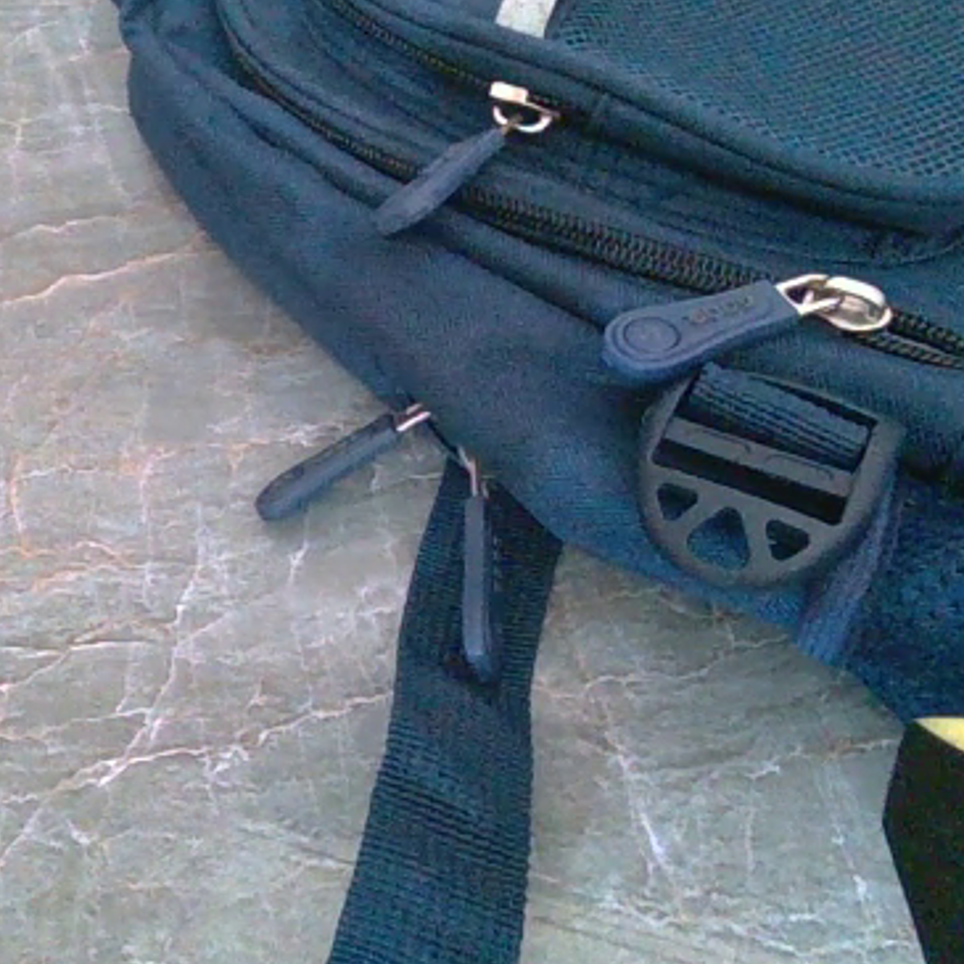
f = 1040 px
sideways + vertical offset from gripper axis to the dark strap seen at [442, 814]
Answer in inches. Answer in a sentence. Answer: Go 0.4 inches to the right and 2.1 inches down.
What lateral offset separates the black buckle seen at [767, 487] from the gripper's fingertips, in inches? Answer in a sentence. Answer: My estimate is 2.2 inches to the right.
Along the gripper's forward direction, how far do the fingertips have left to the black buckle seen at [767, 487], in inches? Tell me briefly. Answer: 2.3 inches along the approach axis.
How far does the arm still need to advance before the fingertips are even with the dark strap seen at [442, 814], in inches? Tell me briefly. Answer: Estimated 1.7 inches.
